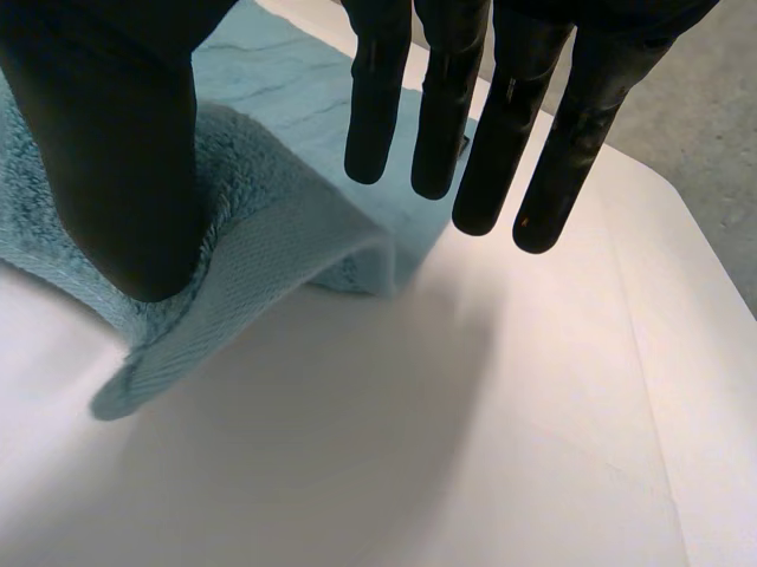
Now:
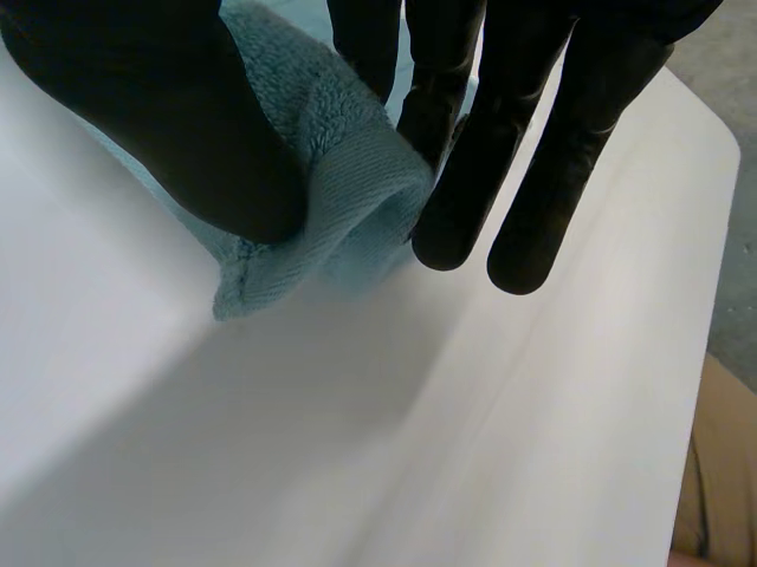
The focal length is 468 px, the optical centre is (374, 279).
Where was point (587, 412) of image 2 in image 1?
out of view
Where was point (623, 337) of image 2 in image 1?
[743, 421]
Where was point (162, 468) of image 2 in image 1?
out of view
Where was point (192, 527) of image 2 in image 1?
out of view
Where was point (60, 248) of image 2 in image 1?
out of view
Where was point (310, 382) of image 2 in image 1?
out of view
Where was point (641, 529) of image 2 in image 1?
out of view
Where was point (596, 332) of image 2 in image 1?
[717, 427]
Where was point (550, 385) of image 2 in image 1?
[738, 544]
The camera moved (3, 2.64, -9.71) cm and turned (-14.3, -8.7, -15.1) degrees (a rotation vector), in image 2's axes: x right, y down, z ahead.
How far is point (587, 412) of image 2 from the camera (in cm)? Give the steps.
Match in image 1: out of view, so can't triangulate
Estimated depth ≈ 26.8 cm
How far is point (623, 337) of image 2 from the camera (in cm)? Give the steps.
Match in image 1: (743, 421)
Lens distortion: small
Without the rotation = (743, 421) rotated by (14.3, 8.7, 15.1) degrees = (800, 416)
Parallax in x = 800 - 623 = 177 px
Pixels from centre = 800 - 374 = 426 px
Depth = (focal length · move right - pixels from centre · move ahead) / parallax = (468 · 3 - 426 · (-9.71)) / 177 = (1404 - (-4136.46)) / 177 = 5540.46 / 177 = 31.3 cm
